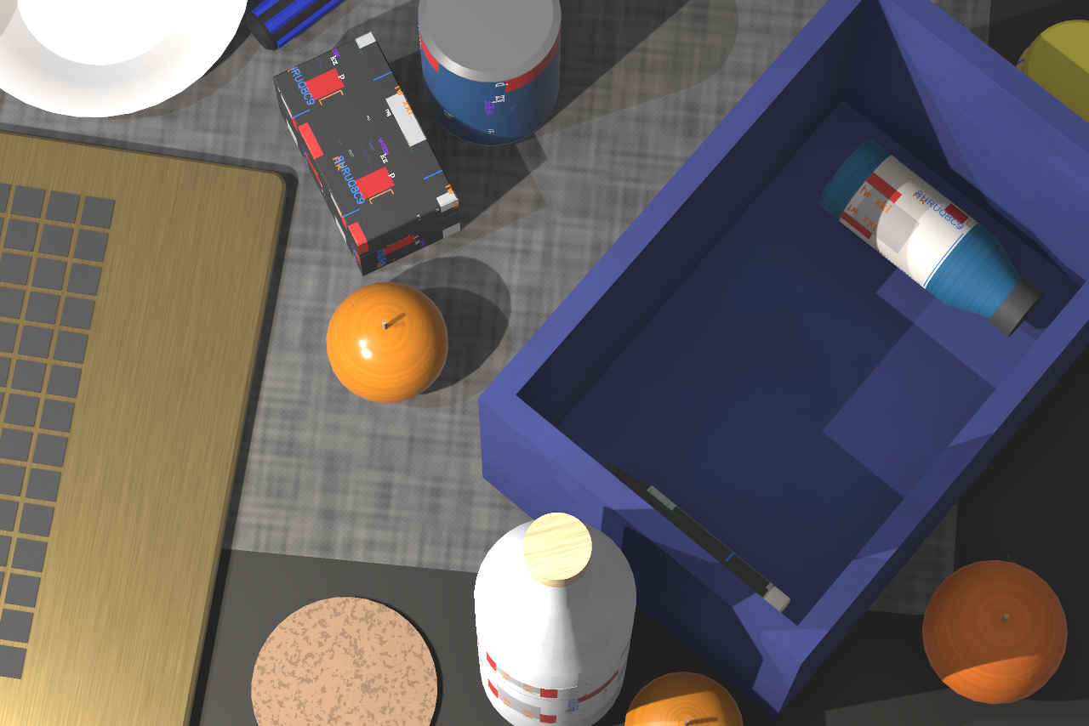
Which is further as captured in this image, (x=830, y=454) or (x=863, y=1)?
(x=830, y=454)

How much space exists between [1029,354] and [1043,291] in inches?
7.42

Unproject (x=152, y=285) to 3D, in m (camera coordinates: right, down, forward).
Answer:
(-0.209, -0.042, 1.772)

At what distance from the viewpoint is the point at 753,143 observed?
65.71 inches

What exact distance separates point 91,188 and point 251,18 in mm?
127

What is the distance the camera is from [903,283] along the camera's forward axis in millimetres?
1784

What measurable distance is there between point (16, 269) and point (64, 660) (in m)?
0.214

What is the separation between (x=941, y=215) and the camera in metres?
1.748

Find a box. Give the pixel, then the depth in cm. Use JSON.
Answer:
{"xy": [367, 153], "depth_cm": 174.5}

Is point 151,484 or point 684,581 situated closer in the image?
point 684,581

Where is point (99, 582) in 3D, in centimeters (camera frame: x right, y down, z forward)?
(-23.2, 11.5, 173.1)

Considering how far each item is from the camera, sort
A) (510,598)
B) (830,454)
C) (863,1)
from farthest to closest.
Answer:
1. (830,454)
2. (863,1)
3. (510,598)

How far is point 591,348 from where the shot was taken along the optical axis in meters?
1.684

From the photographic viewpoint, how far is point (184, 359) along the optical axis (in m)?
1.762

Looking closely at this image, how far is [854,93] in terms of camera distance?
5.870 feet

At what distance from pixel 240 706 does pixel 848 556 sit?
1.075 feet

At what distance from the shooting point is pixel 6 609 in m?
1.726

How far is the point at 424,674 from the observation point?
5.667 ft
